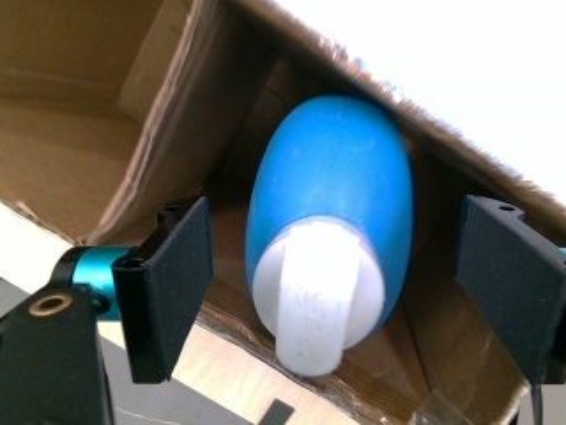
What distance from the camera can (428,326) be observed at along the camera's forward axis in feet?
0.666

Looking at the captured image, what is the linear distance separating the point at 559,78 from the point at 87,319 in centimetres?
29.7

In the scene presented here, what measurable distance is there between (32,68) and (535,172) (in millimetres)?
313

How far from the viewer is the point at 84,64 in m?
0.237

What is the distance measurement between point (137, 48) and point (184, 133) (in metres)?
0.161

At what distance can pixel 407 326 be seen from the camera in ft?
0.714

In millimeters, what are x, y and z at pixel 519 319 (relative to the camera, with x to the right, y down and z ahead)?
(50, 23, 79)

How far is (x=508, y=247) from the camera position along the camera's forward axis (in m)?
0.082

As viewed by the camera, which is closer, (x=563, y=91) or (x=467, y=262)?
(x=467, y=262)

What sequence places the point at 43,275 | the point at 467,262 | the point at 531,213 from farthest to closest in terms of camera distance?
the point at 43,275
the point at 531,213
the point at 467,262

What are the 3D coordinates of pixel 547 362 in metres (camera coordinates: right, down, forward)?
(0.052, 0.029, 0.072)

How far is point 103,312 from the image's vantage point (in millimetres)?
78

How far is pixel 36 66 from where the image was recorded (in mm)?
205

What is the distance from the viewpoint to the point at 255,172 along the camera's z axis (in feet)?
0.945

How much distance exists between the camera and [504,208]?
0.313 feet

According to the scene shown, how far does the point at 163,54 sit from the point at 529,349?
0.920 feet

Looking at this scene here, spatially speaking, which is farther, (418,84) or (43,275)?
(43,275)

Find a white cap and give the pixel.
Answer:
(315, 300)
